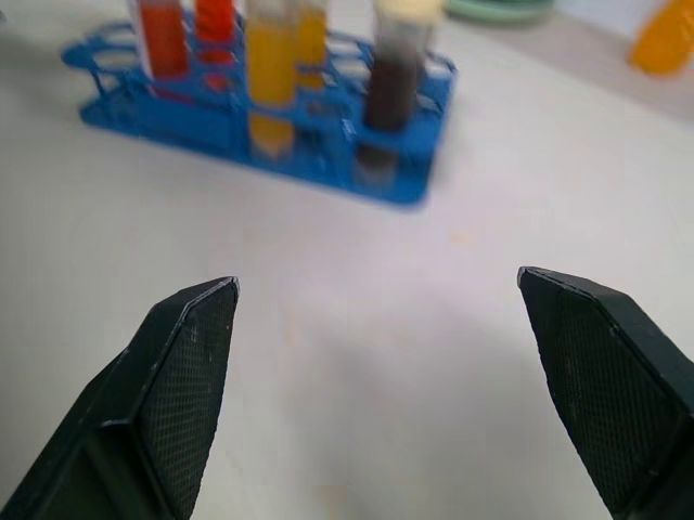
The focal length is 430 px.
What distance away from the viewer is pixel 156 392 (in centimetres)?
6.1

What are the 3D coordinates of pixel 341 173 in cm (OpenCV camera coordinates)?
(0.1, -5.5, 27.3)

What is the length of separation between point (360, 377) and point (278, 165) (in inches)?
5.97

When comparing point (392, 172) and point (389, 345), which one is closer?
point (389, 345)

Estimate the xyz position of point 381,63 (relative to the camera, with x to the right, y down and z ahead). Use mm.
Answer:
(21, -100, 215)

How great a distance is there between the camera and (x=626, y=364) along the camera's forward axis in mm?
65

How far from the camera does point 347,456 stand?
16.7 centimetres

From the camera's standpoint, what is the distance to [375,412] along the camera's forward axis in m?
0.18

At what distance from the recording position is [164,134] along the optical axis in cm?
29.7

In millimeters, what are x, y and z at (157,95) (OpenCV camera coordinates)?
(-118, -107, 276)

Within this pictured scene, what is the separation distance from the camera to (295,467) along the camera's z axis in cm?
16.2

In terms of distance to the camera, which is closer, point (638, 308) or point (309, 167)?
point (638, 308)

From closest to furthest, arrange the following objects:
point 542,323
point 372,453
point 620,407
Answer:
point 620,407 → point 542,323 → point 372,453

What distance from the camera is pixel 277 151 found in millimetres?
275

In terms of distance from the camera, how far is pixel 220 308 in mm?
88

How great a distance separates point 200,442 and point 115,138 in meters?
0.27

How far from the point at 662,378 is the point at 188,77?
0.29 m

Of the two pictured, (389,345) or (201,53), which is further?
(201,53)

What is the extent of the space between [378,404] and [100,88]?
11.15 inches

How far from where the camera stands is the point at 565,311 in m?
0.08

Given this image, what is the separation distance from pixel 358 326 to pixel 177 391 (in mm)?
147

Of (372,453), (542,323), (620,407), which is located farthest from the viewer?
(372,453)

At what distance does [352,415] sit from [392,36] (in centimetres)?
17.4
